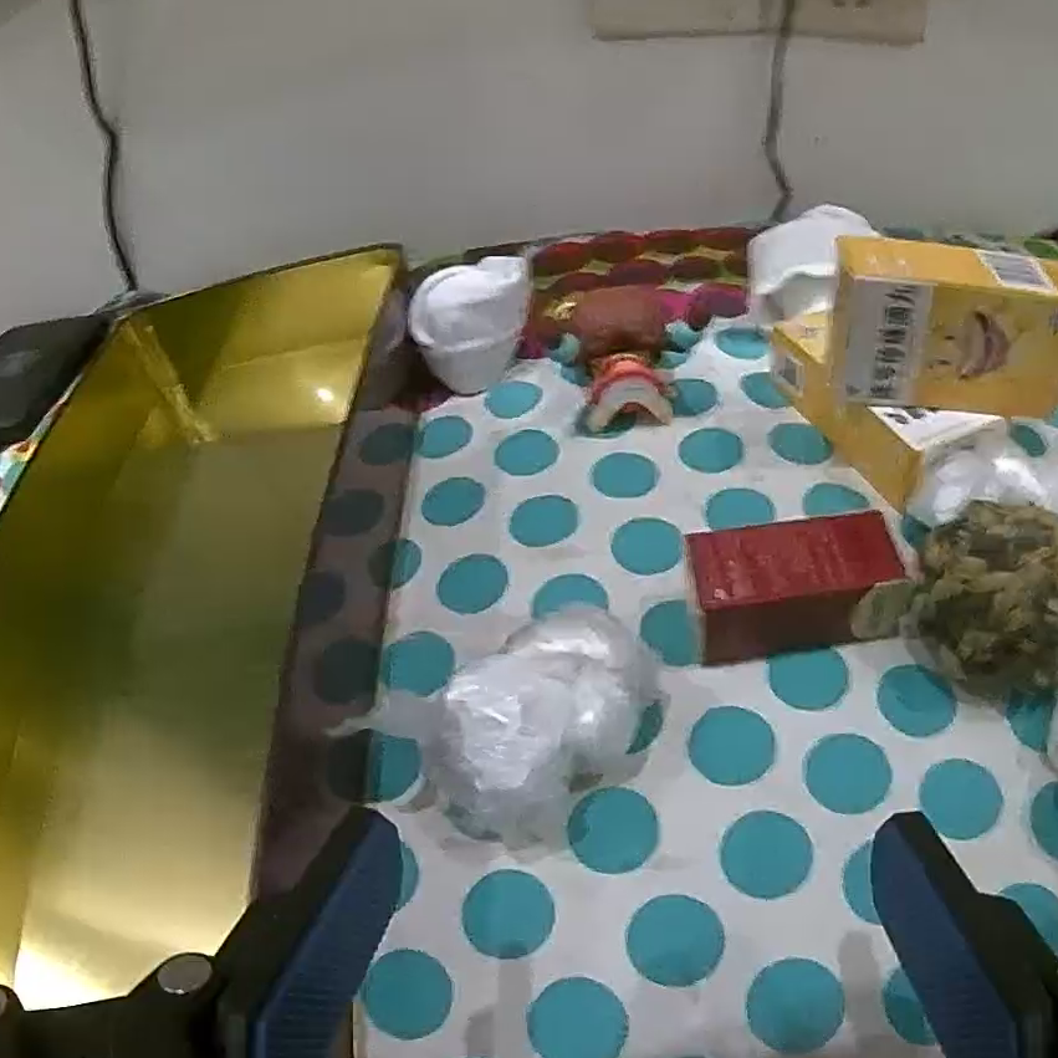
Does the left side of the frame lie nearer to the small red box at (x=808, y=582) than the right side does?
No
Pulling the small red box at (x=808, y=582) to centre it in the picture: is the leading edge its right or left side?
Left
